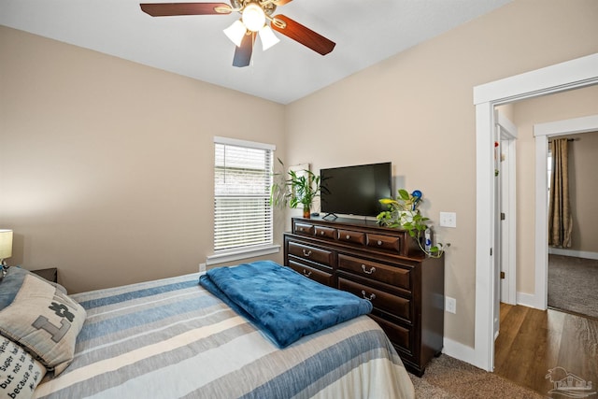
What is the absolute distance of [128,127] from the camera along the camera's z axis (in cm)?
266

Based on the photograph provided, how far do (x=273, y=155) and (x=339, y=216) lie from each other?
145 cm

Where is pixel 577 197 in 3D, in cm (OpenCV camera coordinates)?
(570, -4, 515)

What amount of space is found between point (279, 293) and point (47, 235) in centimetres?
225

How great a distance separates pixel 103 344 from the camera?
1187 mm

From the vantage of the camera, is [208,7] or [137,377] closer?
[137,377]

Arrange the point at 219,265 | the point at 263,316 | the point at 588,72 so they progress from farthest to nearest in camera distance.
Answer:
the point at 219,265, the point at 588,72, the point at 263,316

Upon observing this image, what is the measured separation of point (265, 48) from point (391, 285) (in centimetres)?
201

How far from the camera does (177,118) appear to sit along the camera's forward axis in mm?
2959

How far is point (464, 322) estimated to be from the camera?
210 centimetres

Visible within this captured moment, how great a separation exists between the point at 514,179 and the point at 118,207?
4511 mm

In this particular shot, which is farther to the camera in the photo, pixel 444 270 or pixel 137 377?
pixel 444 270

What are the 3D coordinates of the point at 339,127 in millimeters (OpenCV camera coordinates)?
(505, -894, 3131)

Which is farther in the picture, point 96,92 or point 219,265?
point 219,265

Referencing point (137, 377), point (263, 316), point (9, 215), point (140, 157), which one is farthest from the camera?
point (140, 157)

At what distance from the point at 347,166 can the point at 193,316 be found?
6.92 ft

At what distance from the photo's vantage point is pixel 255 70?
2.88 meters

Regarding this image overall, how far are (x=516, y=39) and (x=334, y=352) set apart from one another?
8.07 feet

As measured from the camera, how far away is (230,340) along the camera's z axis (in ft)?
3.99

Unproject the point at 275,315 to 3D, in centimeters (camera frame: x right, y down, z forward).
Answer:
(-12, 58, 127)

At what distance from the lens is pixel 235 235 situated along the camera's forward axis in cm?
351

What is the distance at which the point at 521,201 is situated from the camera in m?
3.07

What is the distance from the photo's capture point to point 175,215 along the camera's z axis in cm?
296
